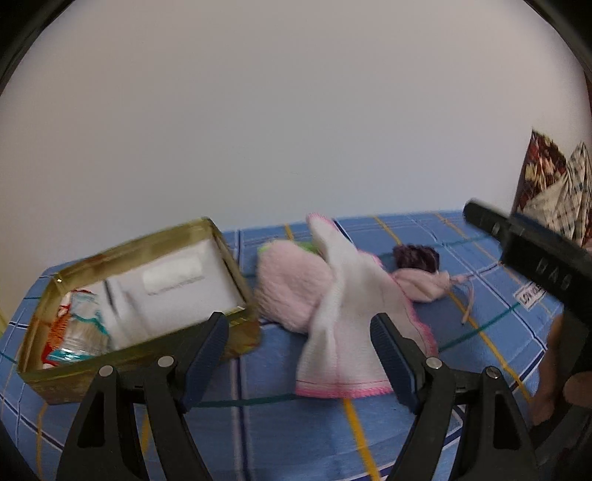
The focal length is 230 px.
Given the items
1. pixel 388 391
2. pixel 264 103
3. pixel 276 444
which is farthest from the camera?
pixel 264 103

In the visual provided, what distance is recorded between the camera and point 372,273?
19.3 cm

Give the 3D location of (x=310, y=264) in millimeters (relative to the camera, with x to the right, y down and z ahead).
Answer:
(11, 9, 187)

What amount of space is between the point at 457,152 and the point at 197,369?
51.7 cm

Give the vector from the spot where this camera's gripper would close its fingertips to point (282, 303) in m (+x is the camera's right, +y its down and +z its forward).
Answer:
(-0.012, 0.006, 0.049)

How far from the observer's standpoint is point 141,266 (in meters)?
0.267

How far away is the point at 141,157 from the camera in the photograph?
0.258 meters

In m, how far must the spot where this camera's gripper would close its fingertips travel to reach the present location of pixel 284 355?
0.062

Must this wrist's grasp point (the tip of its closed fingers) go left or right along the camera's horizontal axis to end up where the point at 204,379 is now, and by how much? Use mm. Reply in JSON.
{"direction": "left", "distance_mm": 36}

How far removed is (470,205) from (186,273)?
27.2 cm

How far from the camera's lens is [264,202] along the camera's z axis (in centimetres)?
34.1

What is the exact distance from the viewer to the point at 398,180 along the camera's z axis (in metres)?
0.359

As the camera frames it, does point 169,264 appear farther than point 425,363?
Yes

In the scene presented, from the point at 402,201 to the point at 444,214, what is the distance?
0.119 metres

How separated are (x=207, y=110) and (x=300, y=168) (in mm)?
163

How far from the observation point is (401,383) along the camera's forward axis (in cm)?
6.9

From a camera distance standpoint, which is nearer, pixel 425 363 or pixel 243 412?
pixel 425 363

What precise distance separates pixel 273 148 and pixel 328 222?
0.145 m

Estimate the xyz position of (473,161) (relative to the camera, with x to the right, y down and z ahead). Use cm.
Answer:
(38.9, -20.4, 35.9)

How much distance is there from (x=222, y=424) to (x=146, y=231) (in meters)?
0.327

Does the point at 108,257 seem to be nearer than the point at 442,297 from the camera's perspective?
No

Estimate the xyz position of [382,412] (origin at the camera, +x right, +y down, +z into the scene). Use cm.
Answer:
(5.8, 11.0, 12.0)

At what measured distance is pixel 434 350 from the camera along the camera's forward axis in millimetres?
127

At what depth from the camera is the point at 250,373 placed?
0.155 m

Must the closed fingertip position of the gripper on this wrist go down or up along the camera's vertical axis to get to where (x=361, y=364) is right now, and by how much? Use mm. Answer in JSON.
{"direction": "down", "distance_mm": 42}

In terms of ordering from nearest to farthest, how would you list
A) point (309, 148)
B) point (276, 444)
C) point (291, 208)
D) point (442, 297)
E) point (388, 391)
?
point (276, 444)
point (388, 391)
point (442, 297)
point (309, 148)
point (291, 208)

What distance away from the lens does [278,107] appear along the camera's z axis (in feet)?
0.875
